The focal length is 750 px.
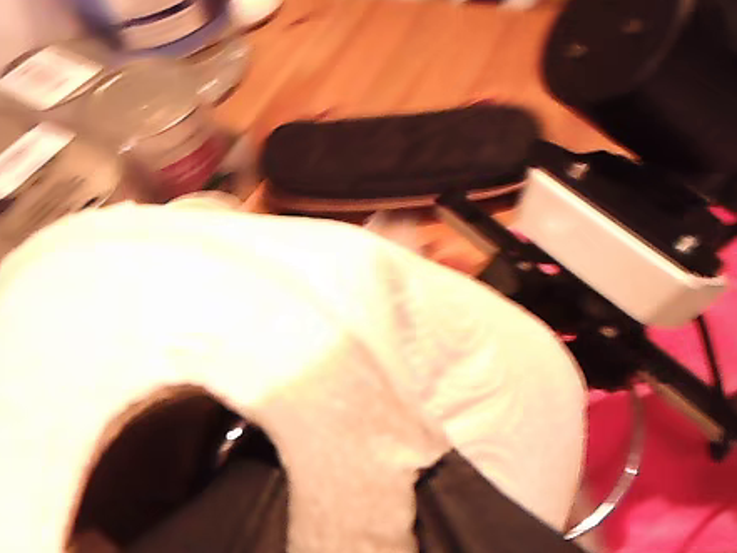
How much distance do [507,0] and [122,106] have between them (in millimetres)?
510

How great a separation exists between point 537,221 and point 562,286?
0.208 feet

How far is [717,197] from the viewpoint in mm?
311

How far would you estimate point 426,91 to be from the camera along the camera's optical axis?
72.3cm

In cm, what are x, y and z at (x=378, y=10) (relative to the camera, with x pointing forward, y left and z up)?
(82.0, -1.1, 28.9)

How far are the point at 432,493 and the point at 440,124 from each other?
1.799 feet

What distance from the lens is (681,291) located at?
0.261m

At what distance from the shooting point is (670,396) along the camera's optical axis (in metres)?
0.333

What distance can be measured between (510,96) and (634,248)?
470 millimetres

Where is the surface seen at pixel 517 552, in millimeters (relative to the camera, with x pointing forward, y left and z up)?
(85, -16, -30)

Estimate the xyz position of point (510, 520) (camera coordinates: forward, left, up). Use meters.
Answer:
(0.094, -0.017, -0.030)

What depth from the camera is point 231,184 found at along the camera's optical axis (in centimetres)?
63.9

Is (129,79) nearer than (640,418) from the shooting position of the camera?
No

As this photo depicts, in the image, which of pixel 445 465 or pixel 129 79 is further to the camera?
pixel 129 79

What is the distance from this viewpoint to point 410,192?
60.0 centimetres

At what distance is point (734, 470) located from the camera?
1.520ft

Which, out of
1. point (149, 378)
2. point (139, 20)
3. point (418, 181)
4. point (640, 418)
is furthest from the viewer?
point (139, 20)

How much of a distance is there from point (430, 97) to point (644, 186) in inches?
17.58

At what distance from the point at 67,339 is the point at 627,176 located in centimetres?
23.9

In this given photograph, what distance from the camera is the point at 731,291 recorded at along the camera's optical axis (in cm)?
54.0

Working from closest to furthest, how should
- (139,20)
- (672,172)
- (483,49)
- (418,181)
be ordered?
(672,172)
(418,181)
(139,20)
(483,49)

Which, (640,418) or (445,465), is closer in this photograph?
(445,465)

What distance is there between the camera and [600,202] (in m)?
0.265
